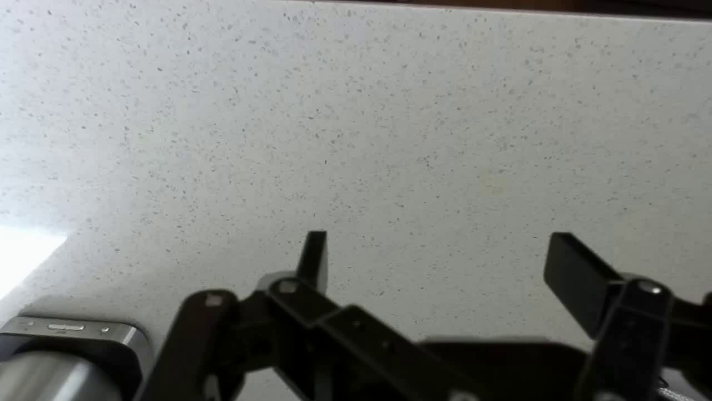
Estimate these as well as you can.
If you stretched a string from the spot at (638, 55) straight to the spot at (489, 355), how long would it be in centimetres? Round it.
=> Looks like 36 cm.
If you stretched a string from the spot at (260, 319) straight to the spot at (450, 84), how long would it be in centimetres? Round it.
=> Looks like 31 cm.
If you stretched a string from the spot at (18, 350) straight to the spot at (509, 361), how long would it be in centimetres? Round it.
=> Looks like 59 cm.
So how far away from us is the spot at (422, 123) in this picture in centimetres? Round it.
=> Close to 38 cm.
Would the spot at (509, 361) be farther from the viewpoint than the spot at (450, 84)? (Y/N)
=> N
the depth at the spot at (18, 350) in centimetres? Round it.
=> Around 47 cm.
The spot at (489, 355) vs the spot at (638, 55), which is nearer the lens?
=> The spot at (489, 355) is the nearer one.
